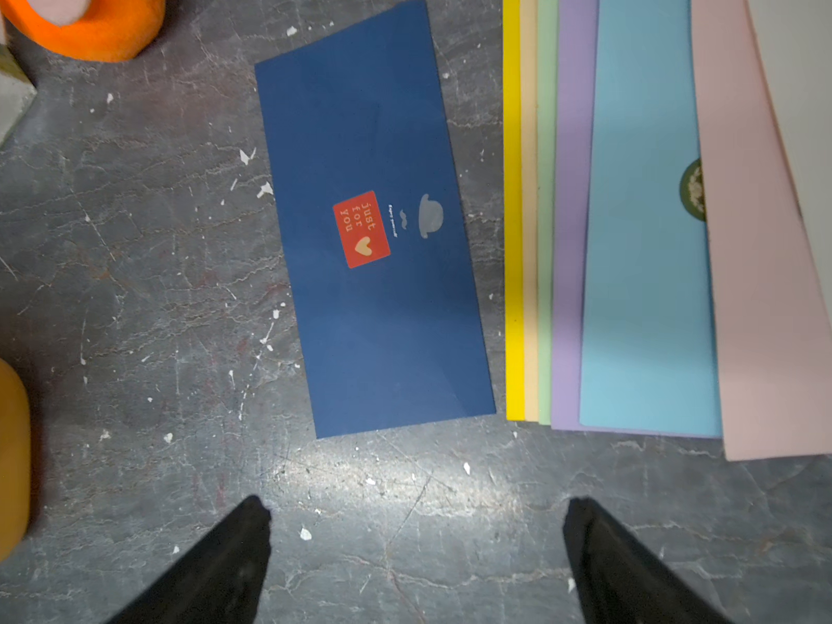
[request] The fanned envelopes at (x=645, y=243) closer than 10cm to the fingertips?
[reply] no
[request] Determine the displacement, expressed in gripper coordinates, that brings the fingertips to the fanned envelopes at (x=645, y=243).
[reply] right 11.2cm, up 3.7cm, forward 11.6cm
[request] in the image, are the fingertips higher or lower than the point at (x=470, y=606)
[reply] higher
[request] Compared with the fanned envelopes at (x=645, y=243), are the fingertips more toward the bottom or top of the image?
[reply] bottom
